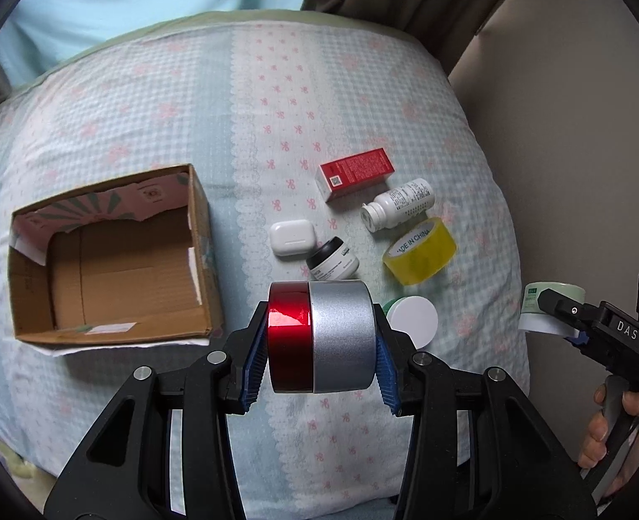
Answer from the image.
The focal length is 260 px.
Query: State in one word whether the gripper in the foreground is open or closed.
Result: Open
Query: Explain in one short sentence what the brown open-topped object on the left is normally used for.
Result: It is used for storing or shipping things.
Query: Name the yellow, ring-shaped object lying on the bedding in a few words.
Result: A roll of tape
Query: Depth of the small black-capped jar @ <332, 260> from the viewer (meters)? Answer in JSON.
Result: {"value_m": 0.29}
